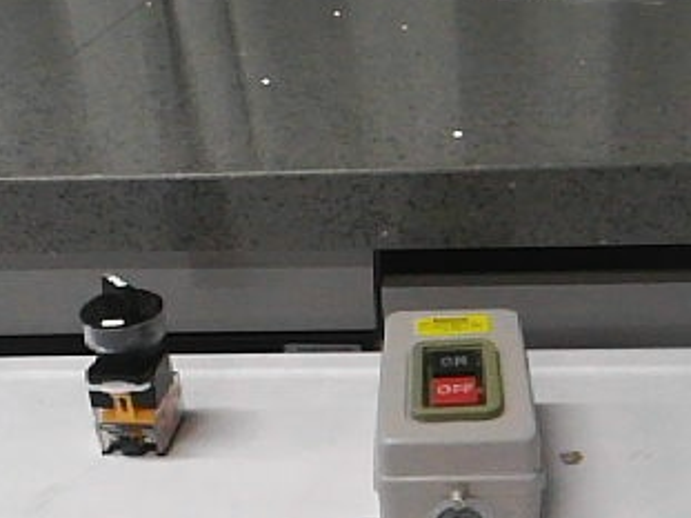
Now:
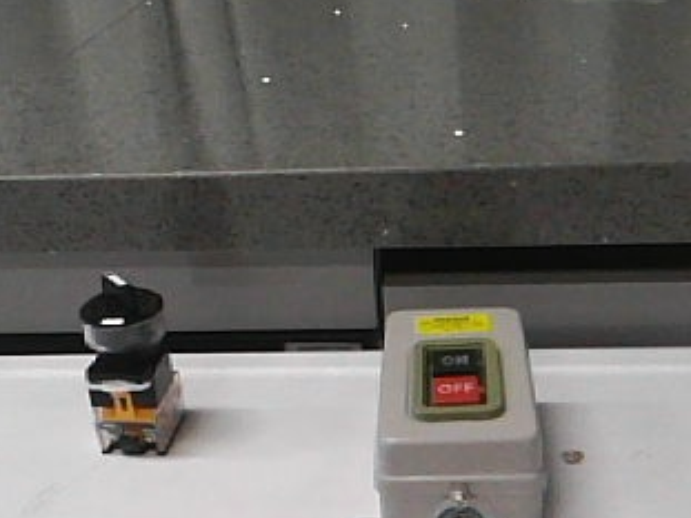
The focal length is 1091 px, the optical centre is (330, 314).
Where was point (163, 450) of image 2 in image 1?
[162, 451]
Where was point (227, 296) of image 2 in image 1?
[227, 298]
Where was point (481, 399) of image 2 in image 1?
[479, 399]
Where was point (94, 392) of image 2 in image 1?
[94, 393]
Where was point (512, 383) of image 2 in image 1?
[510, 384]
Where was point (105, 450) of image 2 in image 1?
[105, 451]
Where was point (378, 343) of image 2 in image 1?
[378, 344]
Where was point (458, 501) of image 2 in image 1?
[457, 501]
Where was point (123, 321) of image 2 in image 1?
[123, 322]
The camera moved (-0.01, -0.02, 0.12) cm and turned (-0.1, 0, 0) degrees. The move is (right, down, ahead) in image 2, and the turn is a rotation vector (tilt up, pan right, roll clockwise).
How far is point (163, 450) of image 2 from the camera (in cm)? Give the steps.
Same point in image 1: (162, 451)
Lens distortion: small
With the camera's turn undone = (162, 451) rotated by (0.1, 0, 0) degrees = (162, 449)
Shift in x = 162 - 163 = -1 px, too small to triangulate
Estimated depth ~ 46.9 cm
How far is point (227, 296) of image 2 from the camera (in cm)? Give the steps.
Same point in image 1: (227, 298)
Lens distortion: small
With the camera's turn undone = (227, 298) rotated by (0.1, 0, 0) degrees = (227, 296)
Shift in x = 227 - 227 = 0 px, too small to triangulate
Estimated depth ~ 53.9 cm
